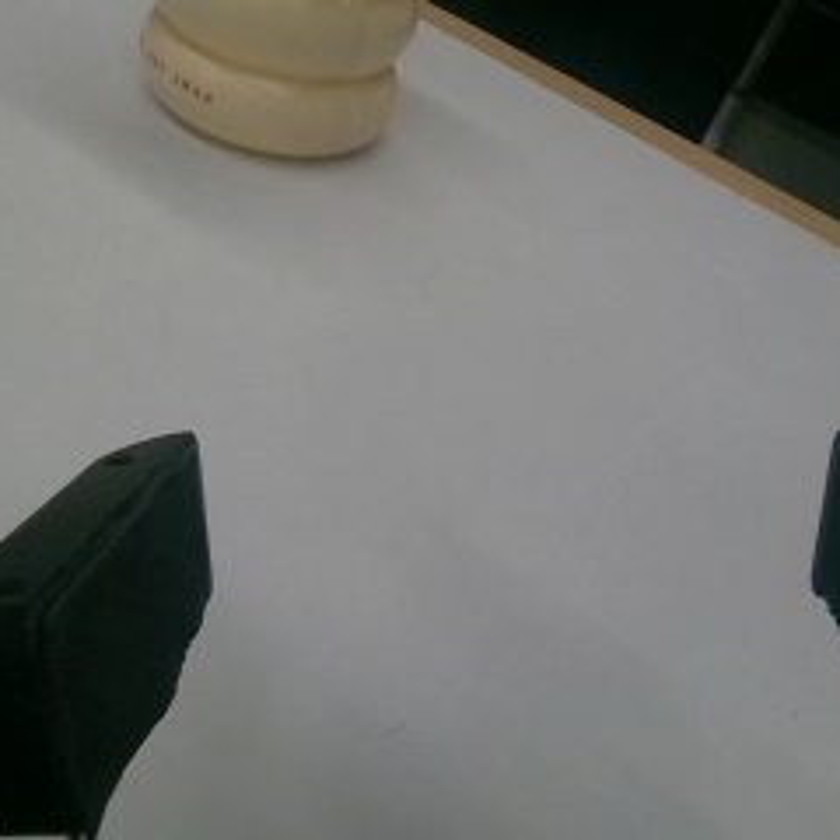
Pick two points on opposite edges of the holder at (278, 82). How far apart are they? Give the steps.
True span: about 9.3 cm
Opposite edges: (148, 78), (393, 78)
Apparent span = 393 - 148 = 245 px
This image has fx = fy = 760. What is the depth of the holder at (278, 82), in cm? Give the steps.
Depth = focal length * true span / apparent span = 760 * 9.3 / 245 = 28.8 cm
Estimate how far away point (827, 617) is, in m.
0.218
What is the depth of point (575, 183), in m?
0.367
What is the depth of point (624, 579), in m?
0.205
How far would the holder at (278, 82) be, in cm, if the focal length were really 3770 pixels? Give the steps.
Depth = focal length * true span / apparent span = 3770 * 9.3 / 245 = 143.1 cm
